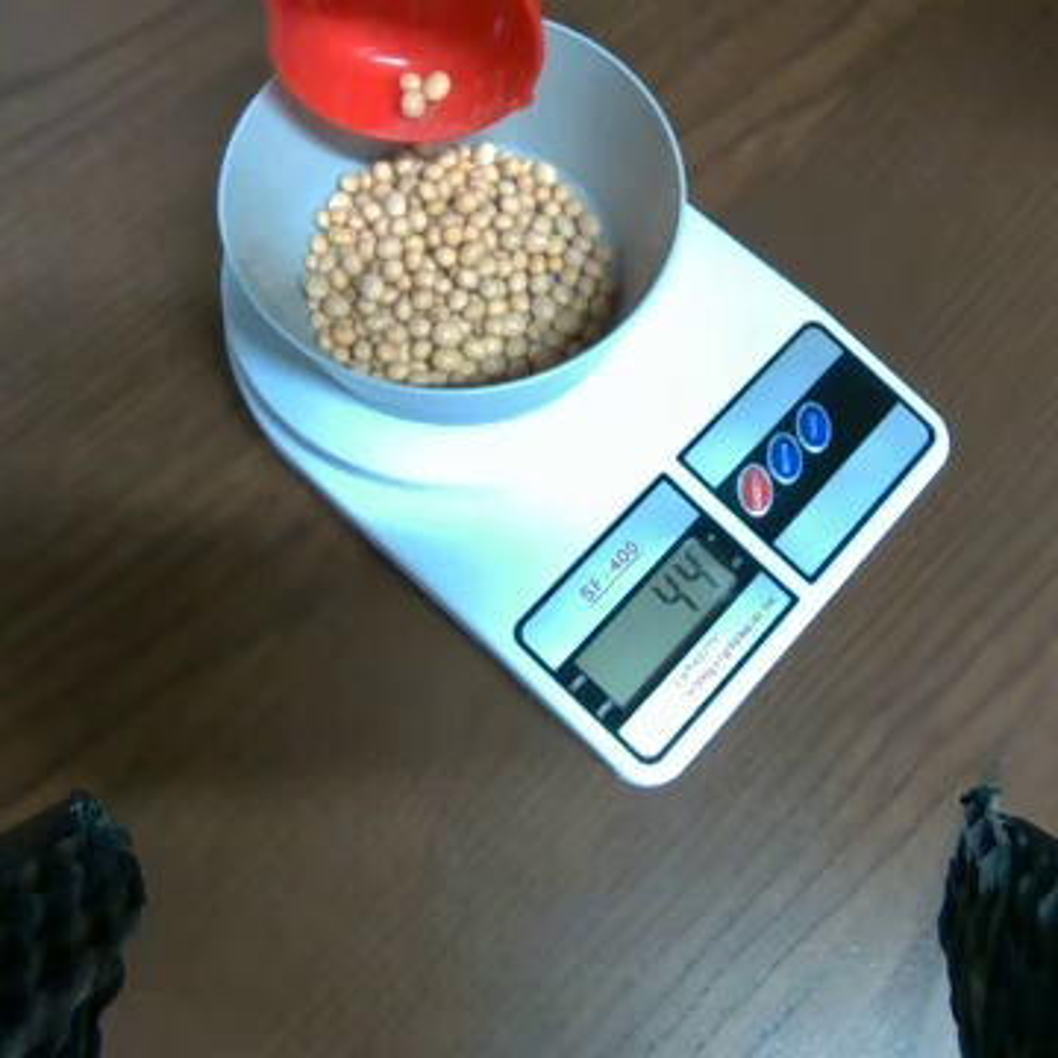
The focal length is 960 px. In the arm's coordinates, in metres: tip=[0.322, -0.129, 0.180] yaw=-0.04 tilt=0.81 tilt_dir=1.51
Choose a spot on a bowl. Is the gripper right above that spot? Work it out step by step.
Bowl: pixel (595, 130)
Spot straight below the gripper: (531, 880)
Error right in the picture: about 0.016 m
Error up in the picture: about 0.205 m
Picture right, in the arm's axes = (cos(yaw), sin(yaw)) = (cos(-0.04), sin(-0.04)) = (0.999, -0.040)
Picture up, in the arm's axes = (-sin(yaw), cos(yaw)) = (0.040, 0.999)
Move = error right * picture right + error up * picture up = 0.016 * (0.999, -0.040) + 0.205 * (0.040, 0.999) = (0.024, 0.204) m
Goal = tip + move = (0.322, -0.129) + (0.024, 0.204) = (0.346, 0.075) m
Distance to move = sqrt(0.024^2 + 0.204^2) = 0.205 m
Lined up (within 0.02 m)? 0.205 >= 0.02, so no
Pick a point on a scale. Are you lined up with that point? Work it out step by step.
Scale: pixel (636, 527)
Spot straight below the gripper: (531, 880)
Error right in the picture: about 0.029 m
Error up in the picture: about 0.098 m
Picture right, in the arm's axes = (cos(yaw), sin(yaw)) = (cos(-0.04), sin(-0.04)) = (0.999, -0.040)
Picture up, in the arm's axes = (-sin(yaw), cos(yaw)) = (0.040, 0.999)
Move = error right * picture right + error up * picture up = 0.029 * (0.999, -0.040) + 0.098 * (0.040, 0.999) = (0.033, 0.097) m
Goal = tip + move = (0.322, -0.129) + (0.033, 0.097) = (0.355, -0.032) m
Distance to move = sqrt(0.033^2 + 0.097^2) = 0.102 m
Lined up (within 0.02 m)? 0.102 >= 0.02, so no
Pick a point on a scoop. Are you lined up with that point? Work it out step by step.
Scoop: pixel (486, 54)
Spot straight below the gripper: (531, 880)
Error right in the picture: about -0.015 m
Error up in the picture: about 0.194 m
Picture right, in the arm's axes = (cos(yaw), sin(yaw)) = (cos(-0.04), sin(-0.04)) = (0.999, -0.040)
Picture up, in the arm's axes = (-sin(yaw), cos(yaw)) = (0.040, 0.999)
Move = error right * picture right + error up * picture up = -0.015 * (0.999, -0.040) + 0.194 * (0.040, 0.999) = (-0.007, 0.194) m
Goal = tip + move = (0.322, -0.129) + (-0.007, 0.194) = (0.315, 0.065) m
Distance to move = sqrt((-0.007)^2 + 0.194^2) = 0.194 m
Lined up (within 0.02 m)? 0.194 >= 0.02, so no
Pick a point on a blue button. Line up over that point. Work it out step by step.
Blue button: pixel (812, 415)
Spot straight below the gripper: (531, 880)
Error right in the picture: about 0.087 m
Error up in the picture: about 0.138 m
Picture right, in the arm's axes = (cos(yaw), sin(yaw)) = (cos(-0.04), sin(-0.04)) = (0.999, -0.040)
Picture up, in the arm's axes = (-sin(yaw), cos(yaw)) = (0.040, 0.999)
Move = error right * picture right + error up * picture up = 0.087 * (0.999, -0.040) + 0.138 * (0.040, 0.999) = (0.092, 0.134) m
Goal = tip + move = (0.322, -0.129) + (0.092, 0.134) = (0.414, 0.005) m
Distance to move = sqrt(0.092^2 + 0.134^2) = 0.163 m
Lined up before the move (within 0.02 m)? 0.163 >= 0.02, so no
